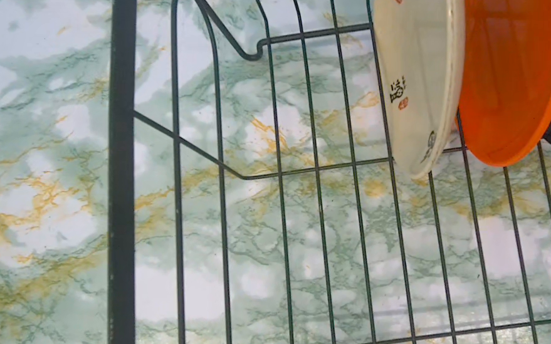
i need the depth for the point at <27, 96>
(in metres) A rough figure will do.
About 0.38 metres from the camera.
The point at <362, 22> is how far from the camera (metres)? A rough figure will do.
Maybe 0.34 metres.
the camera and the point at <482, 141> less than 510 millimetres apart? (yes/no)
yes
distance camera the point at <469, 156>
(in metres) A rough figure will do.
Close to 0.30 metres.
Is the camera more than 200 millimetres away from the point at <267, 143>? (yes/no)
yes
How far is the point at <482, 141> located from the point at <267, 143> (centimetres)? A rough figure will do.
Around 16 centimetres.
